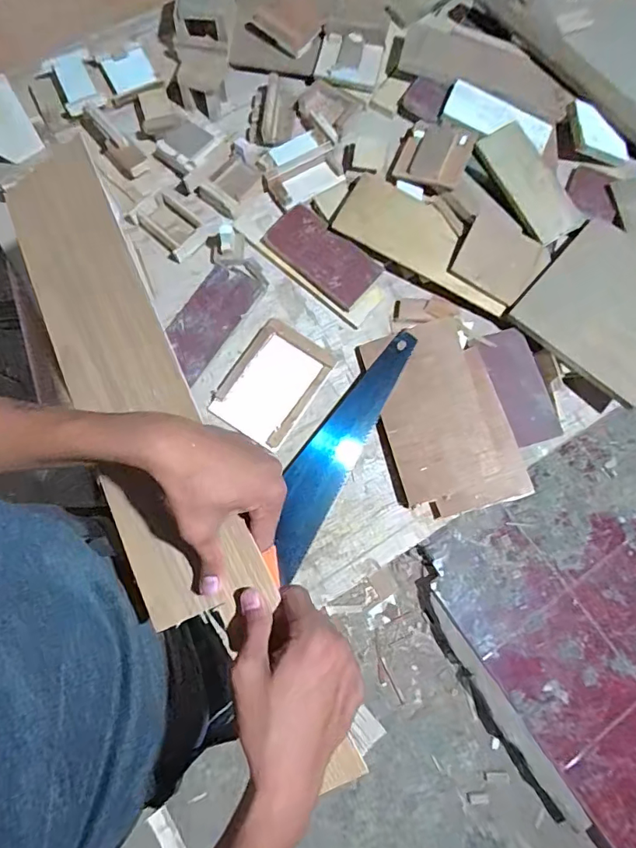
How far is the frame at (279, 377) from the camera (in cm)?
77.6
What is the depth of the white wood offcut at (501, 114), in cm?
85.2
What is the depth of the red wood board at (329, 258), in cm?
80.4
